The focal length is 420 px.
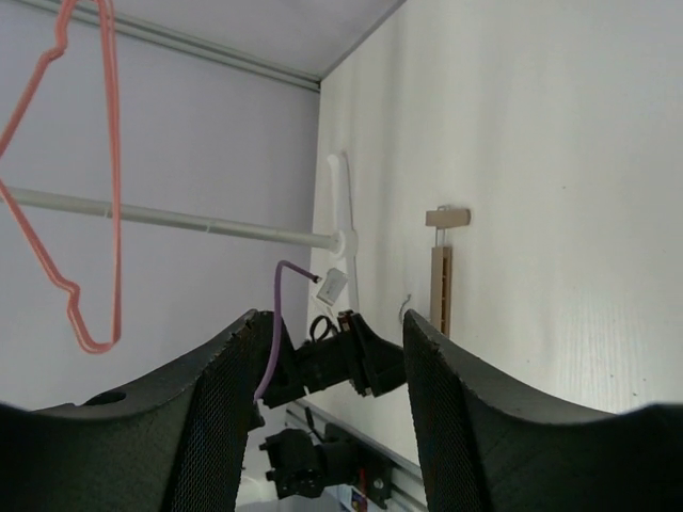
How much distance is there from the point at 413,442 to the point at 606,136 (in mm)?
427

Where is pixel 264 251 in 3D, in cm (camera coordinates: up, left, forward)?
(1.9, 17.3, 93.8)

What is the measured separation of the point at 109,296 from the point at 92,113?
34.9cm

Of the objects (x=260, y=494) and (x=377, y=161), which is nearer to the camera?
(x=260, y=494)

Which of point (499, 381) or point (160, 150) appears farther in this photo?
point (160, 150)

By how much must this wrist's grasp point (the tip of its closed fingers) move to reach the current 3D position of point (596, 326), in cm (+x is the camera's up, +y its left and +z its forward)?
(-3.9, -22.6, 21.3)

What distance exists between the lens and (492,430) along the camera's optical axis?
2.41 inches

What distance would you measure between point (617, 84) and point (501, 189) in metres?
0.144

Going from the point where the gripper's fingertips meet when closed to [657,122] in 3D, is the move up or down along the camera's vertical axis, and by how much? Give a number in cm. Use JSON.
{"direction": "up", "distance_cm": 13.1}

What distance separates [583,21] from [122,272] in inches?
31.99

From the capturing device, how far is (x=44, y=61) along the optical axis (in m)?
0.441

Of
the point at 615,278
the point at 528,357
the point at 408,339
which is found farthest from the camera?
the point at 528,357

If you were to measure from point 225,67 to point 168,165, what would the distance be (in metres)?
0.258

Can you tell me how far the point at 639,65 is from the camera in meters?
0.350

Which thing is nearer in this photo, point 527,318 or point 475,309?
point 527,318

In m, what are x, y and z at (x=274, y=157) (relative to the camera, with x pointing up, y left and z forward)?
(0.234, 0.153, 0.958)

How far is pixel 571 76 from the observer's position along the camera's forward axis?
405mm

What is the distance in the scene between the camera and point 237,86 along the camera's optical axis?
923 mm

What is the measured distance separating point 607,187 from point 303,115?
76.3 centimetres

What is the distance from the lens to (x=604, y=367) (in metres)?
0.352

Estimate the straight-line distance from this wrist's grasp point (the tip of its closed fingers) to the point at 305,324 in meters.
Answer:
0.831

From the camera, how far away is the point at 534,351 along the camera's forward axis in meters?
0.413

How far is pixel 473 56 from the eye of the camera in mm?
529

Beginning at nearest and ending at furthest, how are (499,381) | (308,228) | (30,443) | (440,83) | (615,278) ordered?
1. (30,443)
2. (499,381)
3. (615,278)
4. (440,83)
5. (308,228)

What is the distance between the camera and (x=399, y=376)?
500mm

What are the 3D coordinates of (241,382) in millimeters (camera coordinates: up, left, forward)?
(-34, 27, 114)

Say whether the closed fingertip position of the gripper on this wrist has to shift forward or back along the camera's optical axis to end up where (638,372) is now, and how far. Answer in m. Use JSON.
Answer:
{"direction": "forward", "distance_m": 0.180}
